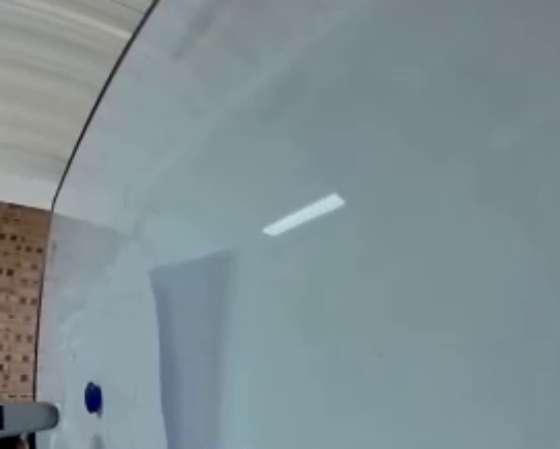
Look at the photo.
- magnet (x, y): (94, 396)
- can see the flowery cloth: No.
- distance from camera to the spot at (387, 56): 104 mm.
